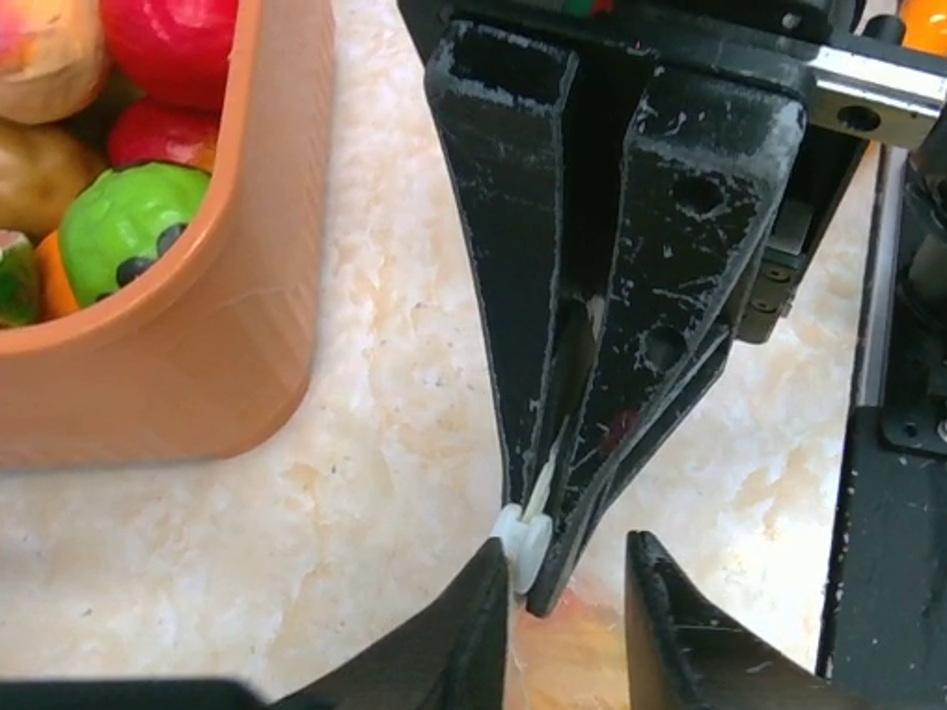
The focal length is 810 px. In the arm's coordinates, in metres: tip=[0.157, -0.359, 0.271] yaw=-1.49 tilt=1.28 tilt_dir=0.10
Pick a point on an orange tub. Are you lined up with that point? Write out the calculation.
Orange tub: pixel (164, 377)
Going straight down, the gripper lands at: (597, 704)
Offset right in the image ≈ -0.173 m
Offset up in the image ≈ 0.114 m
Image right, in the arm's axes = (cos(yaw), sin(yaw)) = (cos(-1.49), sin(-1.49)) = (0.081, -0.997)
Image up, in the arm's axes = (-sin(yaw), cos(yaw)) = (0.997, 0.081)
Move = offset right × image right + offset up × image up = -0.173 × (0.081, -0.997) + 0.114 × (0.997, 0.081) = (0.100, 0.182) m
Target = tip + move = (0.157, -0.359) + (0.100, 0.182) = (0.257, -0.177) m
Length of the move = √(0.100² + 0.182²) = 0.208 m
Lined up (within 0.02 m)? 0.208 ≥ 0.02, so no
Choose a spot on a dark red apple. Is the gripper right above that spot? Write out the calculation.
Dark red apple: pixel (181, 66)
Going straight down, the gripper lands at: (597, 704)
Offset right in the image ≈ -0.185 m
Offset up in the image ≈ 0.264 m
Image right, in the arm's axes = (cos(yaw), sin(yaw)) = (cos(-1.49), sin(-1.49)) = (0.081, -0.997)
Image up, in the arm's axes = (-sin(yaw), cos(yaw)) = (0.997, 0.081)
Move = offset right × image right + offset up × image up = -0.185 × (0.081, -0.997) + 0.264 × (0.997, 0.081) = (0.248, 0.206) m
Target = tip + move = (0.157, -0.359) + (0.248, 0.206) = (0.405, -0.153) m
Length of the move = √(0.248² + 0.206²) = 0.322 m
Lined up (within 0.02 m)? 0.322 ≥ 0.02, so no
